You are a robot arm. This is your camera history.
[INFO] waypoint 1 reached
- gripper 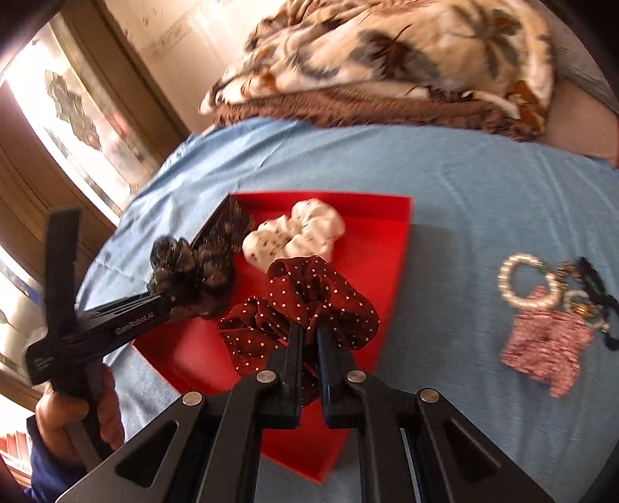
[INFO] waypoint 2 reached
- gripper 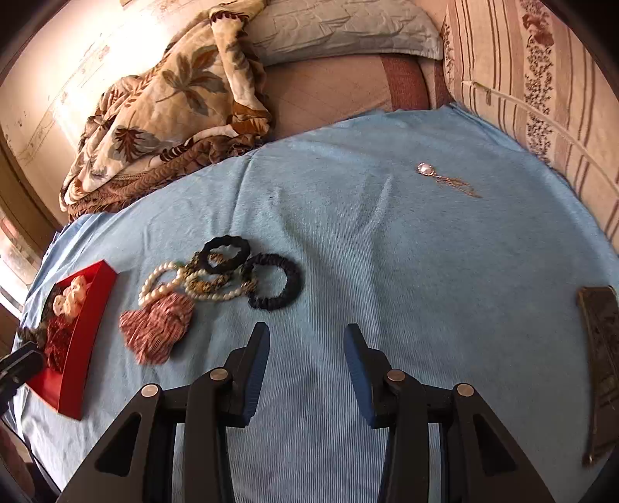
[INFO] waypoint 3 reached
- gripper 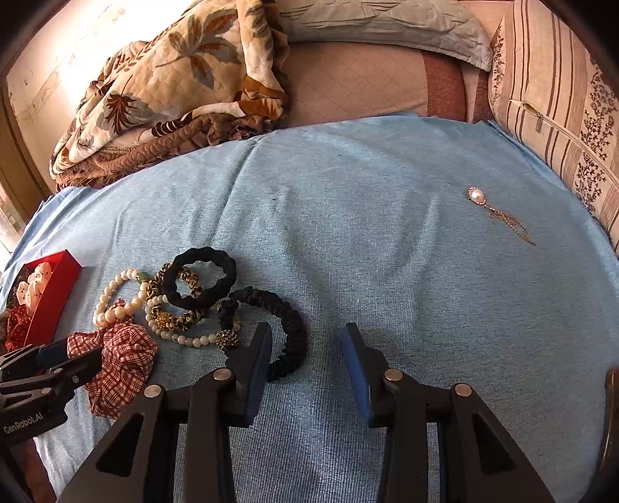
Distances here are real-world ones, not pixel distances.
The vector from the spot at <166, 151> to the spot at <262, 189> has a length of 11.4 inches.
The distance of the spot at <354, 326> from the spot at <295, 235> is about 3.4 inches.
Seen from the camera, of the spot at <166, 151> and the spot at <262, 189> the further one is the spot at <166, 151>.
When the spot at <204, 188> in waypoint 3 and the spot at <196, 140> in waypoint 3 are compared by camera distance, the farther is the spot at <196, 140> in waypoint 3.
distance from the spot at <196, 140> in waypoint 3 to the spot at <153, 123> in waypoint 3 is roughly 3.7 inches
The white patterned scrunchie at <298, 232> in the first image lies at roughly 8.8 inches from the camera.
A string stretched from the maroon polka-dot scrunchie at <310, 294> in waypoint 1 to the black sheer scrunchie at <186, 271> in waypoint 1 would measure 5.1 inches.
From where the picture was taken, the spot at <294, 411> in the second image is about 5.2 inches away.
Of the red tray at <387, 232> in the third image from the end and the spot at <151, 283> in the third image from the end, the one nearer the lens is the spot at <151, 283> in the third image from the end.
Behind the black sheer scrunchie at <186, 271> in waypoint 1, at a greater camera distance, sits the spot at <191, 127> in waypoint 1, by 30.2 inches.
